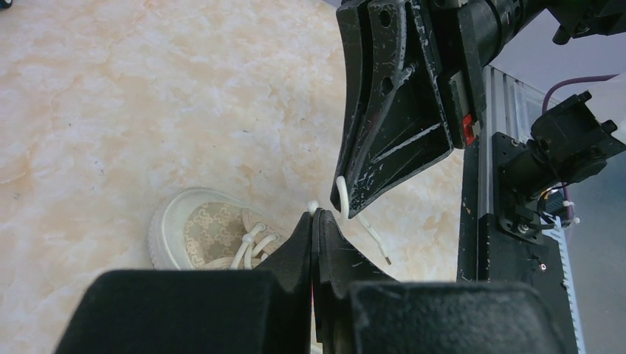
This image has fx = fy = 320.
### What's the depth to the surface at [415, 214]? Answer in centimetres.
40.7

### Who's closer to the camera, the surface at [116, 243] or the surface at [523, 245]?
surface at [116, 243]

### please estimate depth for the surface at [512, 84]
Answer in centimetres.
66.4

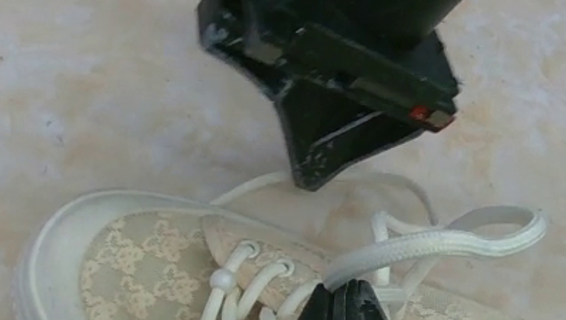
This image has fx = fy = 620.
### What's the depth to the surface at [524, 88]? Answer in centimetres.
36.6

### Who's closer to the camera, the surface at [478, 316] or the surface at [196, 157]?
surface at [478, 316]

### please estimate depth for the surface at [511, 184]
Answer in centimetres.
32.4

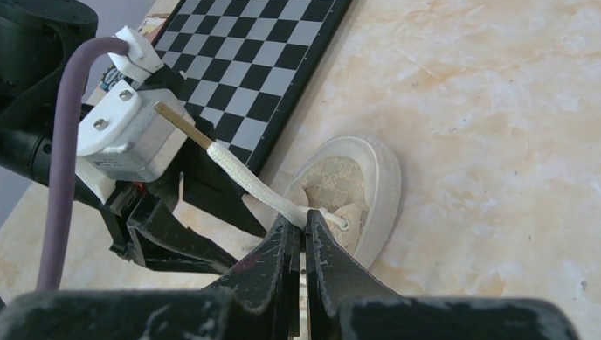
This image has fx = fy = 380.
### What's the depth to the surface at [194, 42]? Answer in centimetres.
54.8

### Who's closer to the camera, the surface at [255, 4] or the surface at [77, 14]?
surface at [77, 14]

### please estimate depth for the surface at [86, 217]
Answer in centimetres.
52.6

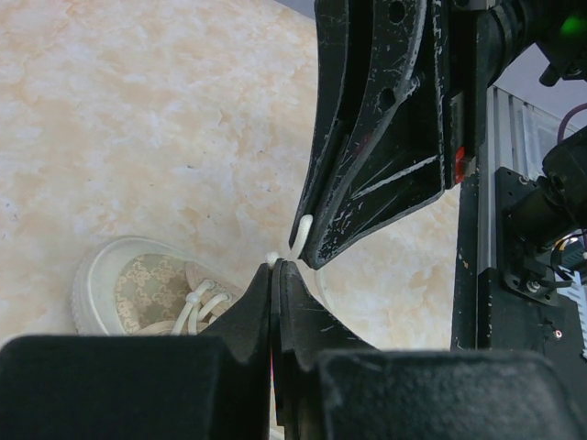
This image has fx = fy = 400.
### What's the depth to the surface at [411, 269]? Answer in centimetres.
41.9

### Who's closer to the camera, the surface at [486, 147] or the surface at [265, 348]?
surface at [265, 348]

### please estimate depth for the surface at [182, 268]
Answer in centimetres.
28.7

